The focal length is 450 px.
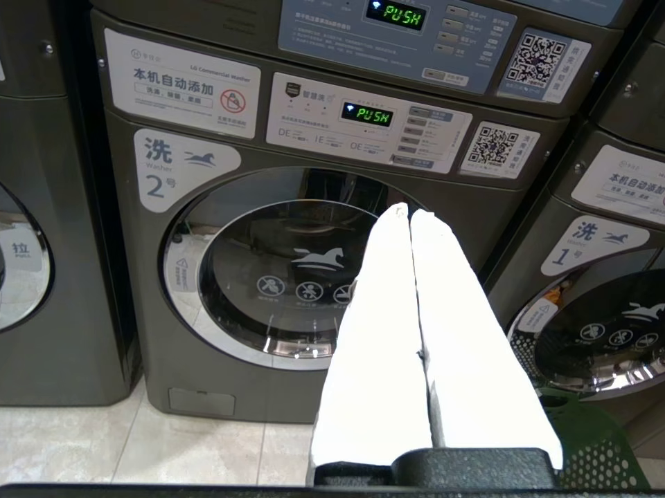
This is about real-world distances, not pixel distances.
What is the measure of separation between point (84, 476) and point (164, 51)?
38.78 inches

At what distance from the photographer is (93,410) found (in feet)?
4.00

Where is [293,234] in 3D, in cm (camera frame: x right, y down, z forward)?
(-6.6, -2.5, 81.6)

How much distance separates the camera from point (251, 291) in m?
0.92

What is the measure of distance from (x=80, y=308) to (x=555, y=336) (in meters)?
1.00

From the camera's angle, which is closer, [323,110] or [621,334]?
[323,110]

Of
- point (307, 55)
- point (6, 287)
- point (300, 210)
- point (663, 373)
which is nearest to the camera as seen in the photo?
point (307, 55)

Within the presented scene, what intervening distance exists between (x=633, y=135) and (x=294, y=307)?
2.181ft

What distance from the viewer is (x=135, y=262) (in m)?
0.86

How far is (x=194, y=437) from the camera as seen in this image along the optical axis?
3.974 feet

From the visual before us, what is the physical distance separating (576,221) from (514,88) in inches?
11.20

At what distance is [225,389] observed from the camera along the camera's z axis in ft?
3.73

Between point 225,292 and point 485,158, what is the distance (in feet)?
1.81

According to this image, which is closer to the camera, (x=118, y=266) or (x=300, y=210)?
(x=300, y=210)

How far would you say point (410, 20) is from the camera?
1.803 ft

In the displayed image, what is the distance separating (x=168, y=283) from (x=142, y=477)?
0.54m

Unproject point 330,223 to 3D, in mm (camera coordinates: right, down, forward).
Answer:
(-1, -45, 799)

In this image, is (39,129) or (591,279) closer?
(39,129)

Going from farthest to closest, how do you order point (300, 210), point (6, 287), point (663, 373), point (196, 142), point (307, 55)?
point (663, 373) > point (6, 287) > point (300, 210) > point (196, 142) > point (307, 55)

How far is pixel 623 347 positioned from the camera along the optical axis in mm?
1013

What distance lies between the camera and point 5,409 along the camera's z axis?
1184 millimetres

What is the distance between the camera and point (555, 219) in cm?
77.8

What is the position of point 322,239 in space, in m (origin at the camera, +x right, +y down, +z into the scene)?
(-0.015, -0.017, 0.825)
